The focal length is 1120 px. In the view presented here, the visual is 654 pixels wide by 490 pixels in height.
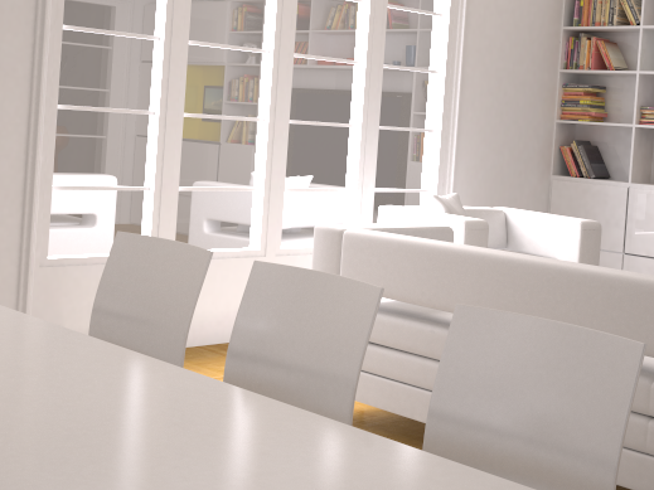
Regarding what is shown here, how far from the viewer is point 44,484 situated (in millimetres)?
1792

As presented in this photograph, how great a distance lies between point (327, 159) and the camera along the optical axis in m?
6.98

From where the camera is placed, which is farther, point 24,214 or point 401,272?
point 24,214

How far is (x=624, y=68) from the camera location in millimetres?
8389

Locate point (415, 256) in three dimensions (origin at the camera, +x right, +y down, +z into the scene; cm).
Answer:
(36, 4, 463)

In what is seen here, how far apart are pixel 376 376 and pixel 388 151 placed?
2.81 m

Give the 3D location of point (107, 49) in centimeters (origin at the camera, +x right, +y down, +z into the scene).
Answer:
(-114, -102, 573)

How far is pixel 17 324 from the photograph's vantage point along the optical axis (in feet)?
9.84

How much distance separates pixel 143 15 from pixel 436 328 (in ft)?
8.04

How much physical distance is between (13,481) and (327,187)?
208 inches

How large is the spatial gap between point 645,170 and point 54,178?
15.1 feet

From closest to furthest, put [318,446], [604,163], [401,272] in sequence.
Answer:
[318,446] < [401,272] < [604,163]

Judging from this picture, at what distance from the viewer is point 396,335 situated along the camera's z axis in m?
4.73

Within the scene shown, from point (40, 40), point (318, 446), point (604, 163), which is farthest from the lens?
point (604, 163)

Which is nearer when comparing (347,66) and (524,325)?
(524,325)

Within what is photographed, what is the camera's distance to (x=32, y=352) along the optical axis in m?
2.69

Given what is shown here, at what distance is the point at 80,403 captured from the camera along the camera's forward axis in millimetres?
2274

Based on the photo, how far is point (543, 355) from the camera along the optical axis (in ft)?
8.05

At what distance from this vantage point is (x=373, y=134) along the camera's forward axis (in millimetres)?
7177

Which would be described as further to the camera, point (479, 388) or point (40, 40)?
point (40, 40)

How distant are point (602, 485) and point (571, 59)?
6.69m

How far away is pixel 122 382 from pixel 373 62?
4905mm

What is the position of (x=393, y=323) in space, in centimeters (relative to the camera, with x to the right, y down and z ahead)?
(28, 32, 474)
